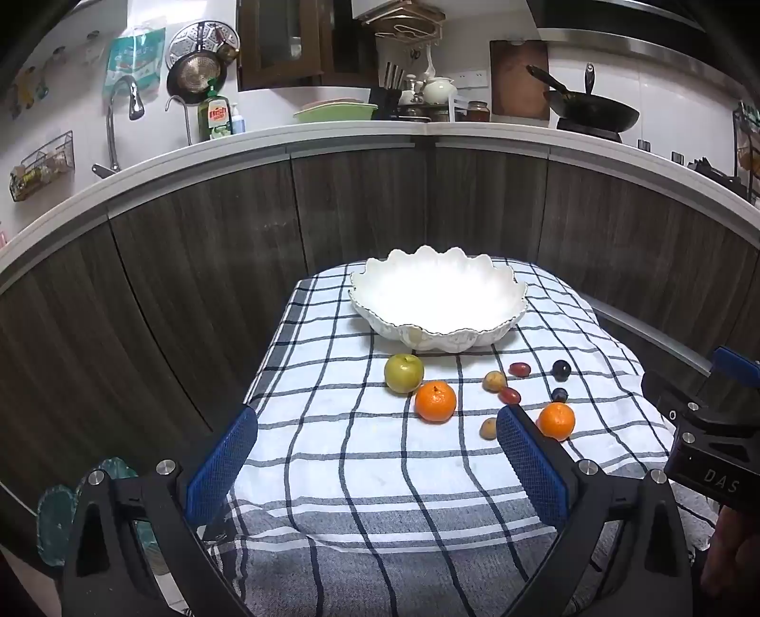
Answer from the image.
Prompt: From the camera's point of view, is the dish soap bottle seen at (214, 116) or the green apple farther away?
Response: dish soap bottle

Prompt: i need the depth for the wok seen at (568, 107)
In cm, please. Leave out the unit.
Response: 51.8

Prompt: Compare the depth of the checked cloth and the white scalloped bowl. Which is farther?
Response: white scalloped bowl

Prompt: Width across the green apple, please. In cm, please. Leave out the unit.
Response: 4.6

